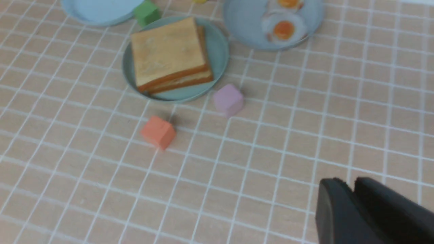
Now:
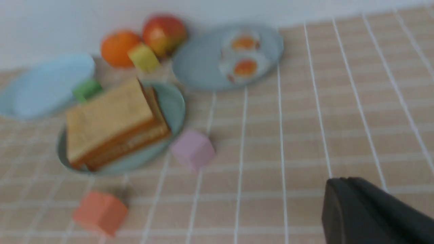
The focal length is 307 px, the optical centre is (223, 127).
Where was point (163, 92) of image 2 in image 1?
[211, 33]
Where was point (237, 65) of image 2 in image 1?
[277, 25]
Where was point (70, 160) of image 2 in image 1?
[137, 85]
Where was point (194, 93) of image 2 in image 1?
[235, 43]
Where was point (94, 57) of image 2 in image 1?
out of view
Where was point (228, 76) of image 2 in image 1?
[267, 34]
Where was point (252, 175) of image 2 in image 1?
[266, 131]
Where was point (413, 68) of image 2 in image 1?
[413, 75]
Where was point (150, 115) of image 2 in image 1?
[202, 63]
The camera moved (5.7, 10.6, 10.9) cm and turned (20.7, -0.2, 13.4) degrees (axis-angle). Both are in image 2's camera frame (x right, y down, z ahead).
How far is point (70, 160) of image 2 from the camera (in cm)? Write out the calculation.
Match in image 1: (137, 85)
Lens distortion: small
Corrected for the turn = (137, 85) rotated by (-20.7, 0.2, -13.4) degrees = (141, 218)
Parallax in x = 141 − 70 = 71 px
Pixels from centre = 141 − 223 = -82 px
Depth = (focal length × move right − pixels from centre × move ahead) ÷ parallax = (307 × 5.7 − (-82) × 10.9) ÷ 71 = (1749.9 − (-893.8)) ÷ 71 = 2643.7 ÷ 71 = 37.2 cm
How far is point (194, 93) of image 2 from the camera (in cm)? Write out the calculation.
Match in image 1: (235, 43)
Lens distortion: small
Corrected for the turn = (235, 43) rotated by (-20.7, 0.2, -13.4) degrees = (229, 154)
Parallax in y = 154 − 93 = 61 px
Pixels from centre = 154 − 127 = 27 px
Depth = (focal length × move down − pixels from centre × move ahead) ÷ parallax = (307 × 10.6 − 27 × 10.9) ÷ 61 = (3254.2 − 294.3) ÷ 61 = 2959.9 ÷ 61 = 48.5 cm
